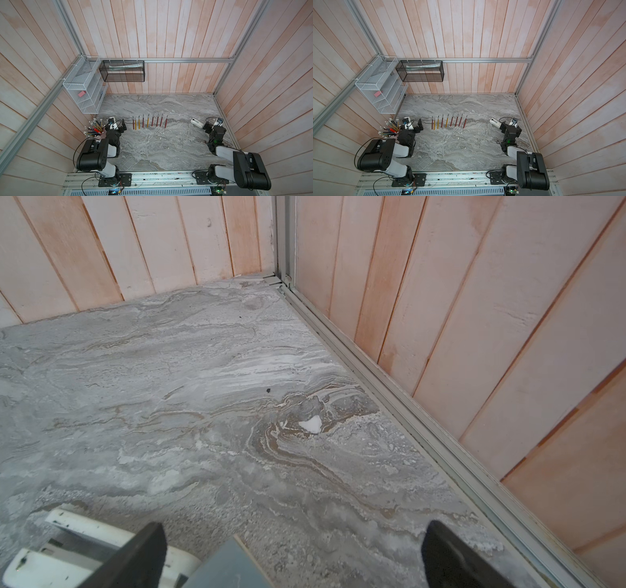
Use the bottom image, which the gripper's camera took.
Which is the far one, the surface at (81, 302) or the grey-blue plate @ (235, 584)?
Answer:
The surface at (81, 302)
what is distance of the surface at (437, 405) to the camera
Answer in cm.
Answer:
Around 30.3 centimetres
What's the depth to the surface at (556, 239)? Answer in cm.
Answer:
Around 17.9 centimetres
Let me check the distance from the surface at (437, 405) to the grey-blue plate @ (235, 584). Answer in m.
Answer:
Around 0.254 metres
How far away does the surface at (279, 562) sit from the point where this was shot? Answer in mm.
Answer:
Around 180 millimetres
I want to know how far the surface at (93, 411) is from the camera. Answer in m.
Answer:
Around 0.256 metres
